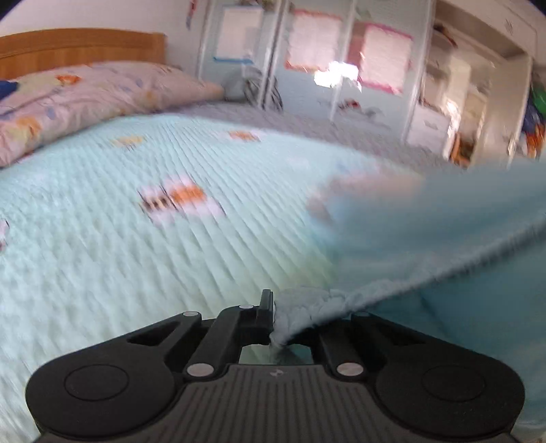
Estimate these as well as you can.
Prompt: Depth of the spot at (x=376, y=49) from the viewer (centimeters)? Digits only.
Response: 169.1

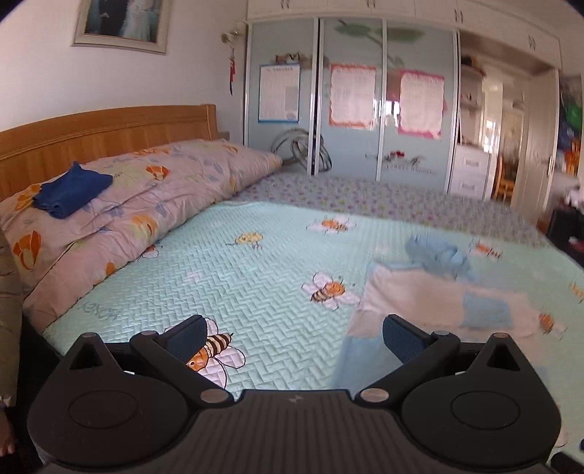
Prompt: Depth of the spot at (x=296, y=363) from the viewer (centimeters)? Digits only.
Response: 42.3

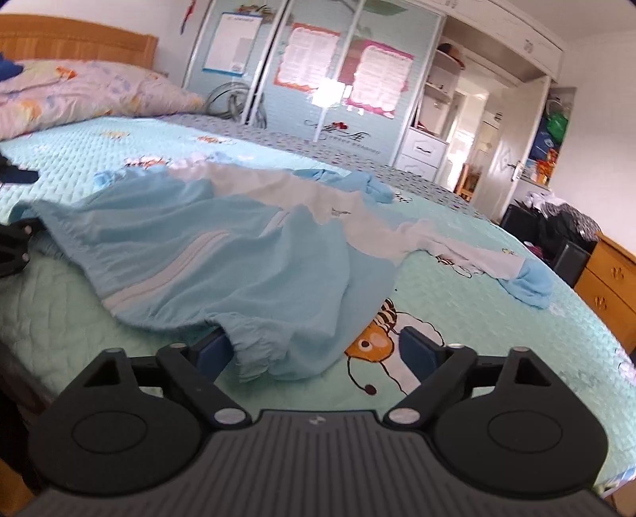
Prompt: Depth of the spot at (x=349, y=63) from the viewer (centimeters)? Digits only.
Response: 210.7

